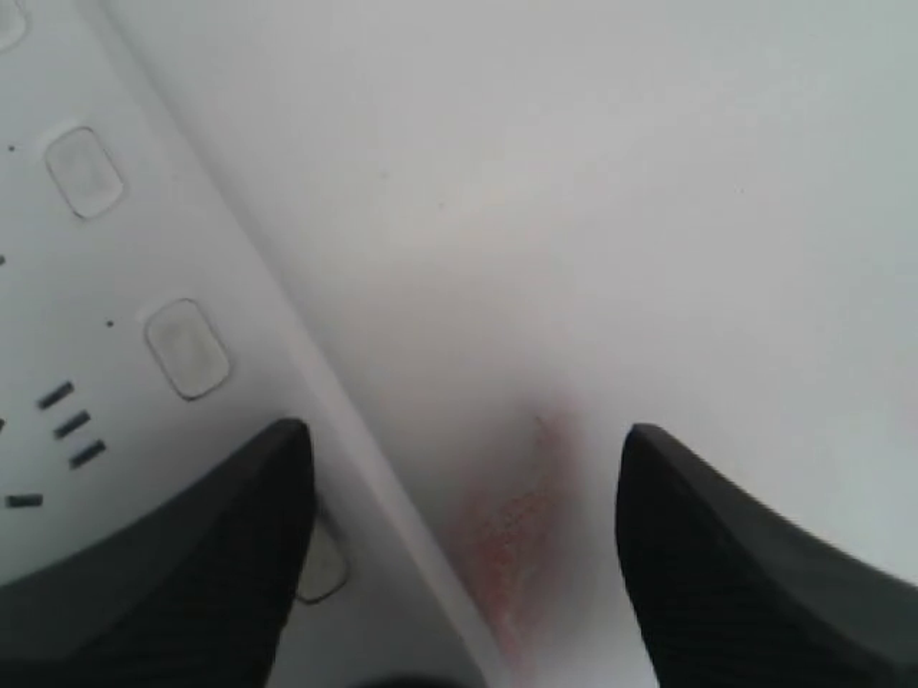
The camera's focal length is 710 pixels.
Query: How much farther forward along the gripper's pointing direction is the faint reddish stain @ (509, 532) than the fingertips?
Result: 14 millimetres
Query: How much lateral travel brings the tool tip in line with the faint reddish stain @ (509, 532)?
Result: right by 9 millimetres
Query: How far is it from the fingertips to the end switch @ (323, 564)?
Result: 26 millimetres
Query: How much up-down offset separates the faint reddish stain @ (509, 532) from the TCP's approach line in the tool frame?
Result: down by 15 millimetres
